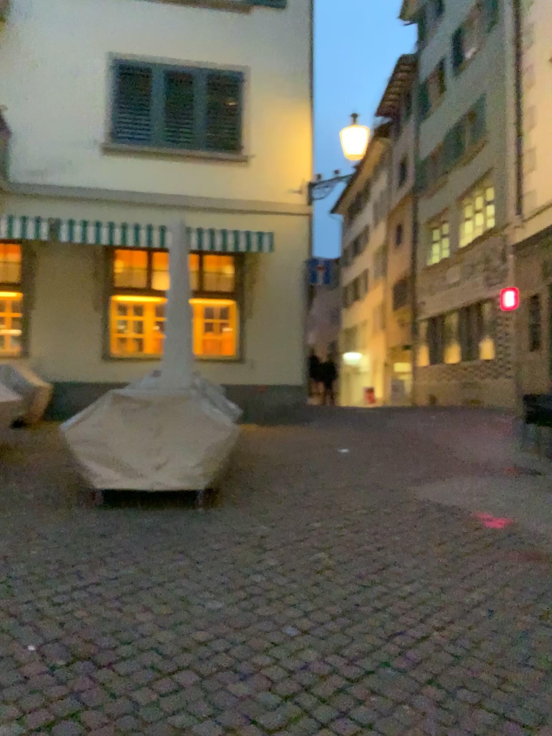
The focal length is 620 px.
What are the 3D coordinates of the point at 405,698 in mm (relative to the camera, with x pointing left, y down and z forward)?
(-515, 1336, 2434)

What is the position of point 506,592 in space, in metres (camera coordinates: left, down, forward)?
(-1.34, 1.34, 3.57)

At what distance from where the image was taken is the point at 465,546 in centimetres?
438

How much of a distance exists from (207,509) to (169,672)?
2343 millimetres

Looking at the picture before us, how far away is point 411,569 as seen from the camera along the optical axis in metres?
3.84

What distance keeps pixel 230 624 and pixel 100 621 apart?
61cm

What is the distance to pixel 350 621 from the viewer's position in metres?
3.08

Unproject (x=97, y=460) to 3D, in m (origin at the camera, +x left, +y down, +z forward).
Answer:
(1.37, 0.77, 4.77)

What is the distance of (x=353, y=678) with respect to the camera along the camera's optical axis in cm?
256

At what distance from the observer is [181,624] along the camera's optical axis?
2955 millimetres

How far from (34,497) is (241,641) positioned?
257cm

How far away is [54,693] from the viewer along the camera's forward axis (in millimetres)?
2348

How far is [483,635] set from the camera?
3004mm

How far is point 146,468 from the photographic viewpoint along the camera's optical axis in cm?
483

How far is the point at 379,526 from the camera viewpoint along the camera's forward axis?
4.68 meters
